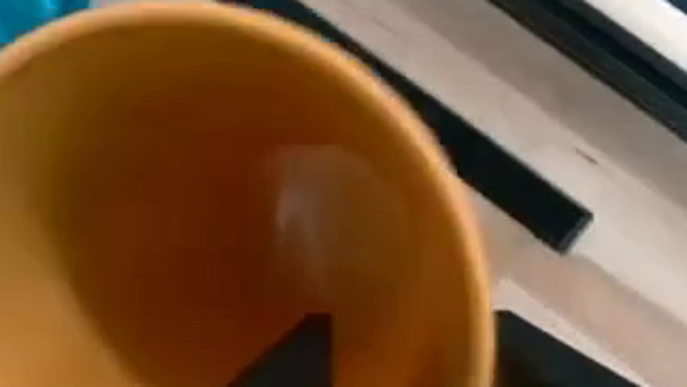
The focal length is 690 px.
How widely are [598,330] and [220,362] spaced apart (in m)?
0.227

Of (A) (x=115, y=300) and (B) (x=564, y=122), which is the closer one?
(A) (x=115, y=300)

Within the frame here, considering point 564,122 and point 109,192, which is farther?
point 564,122

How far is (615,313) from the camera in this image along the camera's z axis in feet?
1.027

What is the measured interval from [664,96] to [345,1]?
0.149 metres

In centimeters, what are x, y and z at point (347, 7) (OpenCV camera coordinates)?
(0.2, -8.8, 32.9)

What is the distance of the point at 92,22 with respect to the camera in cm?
8.4

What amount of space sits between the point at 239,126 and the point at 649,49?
22.5 cm

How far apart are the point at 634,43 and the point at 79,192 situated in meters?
0.247

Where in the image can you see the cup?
[169, 264]

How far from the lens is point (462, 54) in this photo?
0.320 metres

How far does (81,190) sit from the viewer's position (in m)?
0.117

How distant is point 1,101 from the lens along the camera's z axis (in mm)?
91

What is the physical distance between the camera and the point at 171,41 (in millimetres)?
89

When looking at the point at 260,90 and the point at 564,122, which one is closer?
the point at 260,90

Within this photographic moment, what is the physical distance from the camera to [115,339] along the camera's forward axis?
0.127 meters

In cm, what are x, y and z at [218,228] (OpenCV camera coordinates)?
(-2.6, 0.7, 14.4)

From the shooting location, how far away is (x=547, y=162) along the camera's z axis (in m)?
0.316
